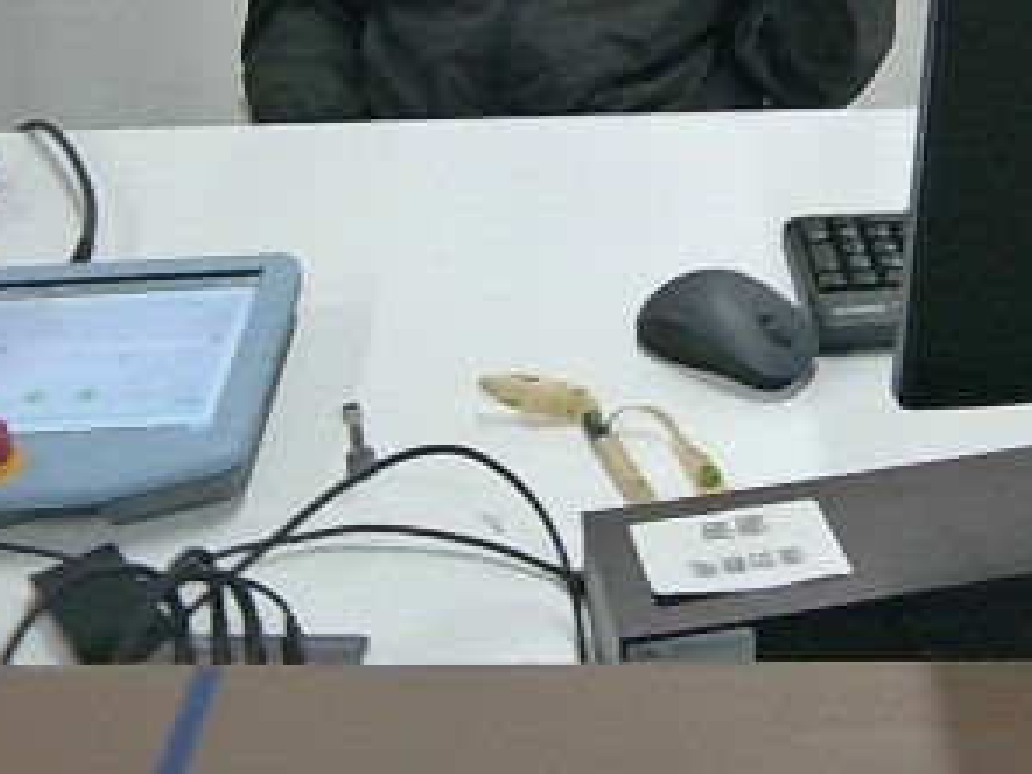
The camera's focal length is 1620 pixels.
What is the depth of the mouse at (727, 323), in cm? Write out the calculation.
Physical span ≈ 9.5 cm
Opposite edges: (650, 299), (813, 351)
Span in pixels = √((813 − 650)² + (351 − 299)²) = 171 px
Distance = focal length × physical span / span in pixels = 1620 × 9.5 / 171 = 90.0 cm
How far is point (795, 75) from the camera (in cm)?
145.8
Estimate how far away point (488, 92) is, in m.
1.428
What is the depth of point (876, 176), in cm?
109.2
